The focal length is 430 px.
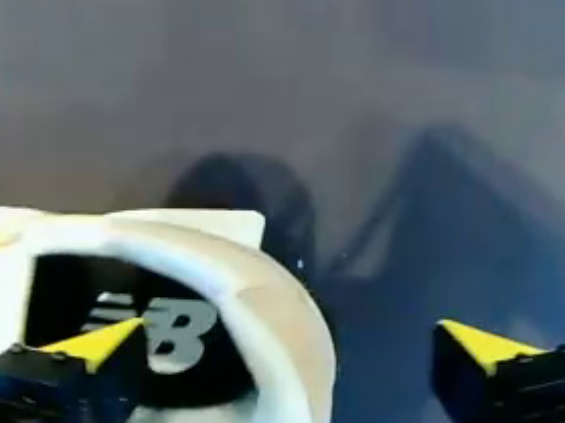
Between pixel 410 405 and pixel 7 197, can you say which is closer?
pixel 7 197

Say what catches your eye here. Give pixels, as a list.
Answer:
- dark insole (213, 375)

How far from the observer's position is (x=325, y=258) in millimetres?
209

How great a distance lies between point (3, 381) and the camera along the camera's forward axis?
0.220 ft

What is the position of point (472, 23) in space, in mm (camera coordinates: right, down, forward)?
(119, -116, 229)

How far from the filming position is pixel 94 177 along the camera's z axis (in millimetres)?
186

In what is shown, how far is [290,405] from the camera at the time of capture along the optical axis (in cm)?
8.4

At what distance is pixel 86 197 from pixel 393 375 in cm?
18.2

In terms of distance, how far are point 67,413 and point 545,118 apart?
0.964 feet

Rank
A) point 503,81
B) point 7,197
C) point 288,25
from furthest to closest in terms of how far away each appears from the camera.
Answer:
point 503,81
point 288,25
point 7,197

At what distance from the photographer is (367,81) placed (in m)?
0.214

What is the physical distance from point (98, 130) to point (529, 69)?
263 millimetres

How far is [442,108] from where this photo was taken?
0.223 m

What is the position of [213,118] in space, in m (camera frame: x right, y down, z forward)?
(-0.033, -0.044, 0.197)

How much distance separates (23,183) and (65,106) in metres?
0.043

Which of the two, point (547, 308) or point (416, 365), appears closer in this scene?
point (416, 365)

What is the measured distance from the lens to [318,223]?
20.8cm

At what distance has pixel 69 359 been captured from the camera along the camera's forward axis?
0.081 meters
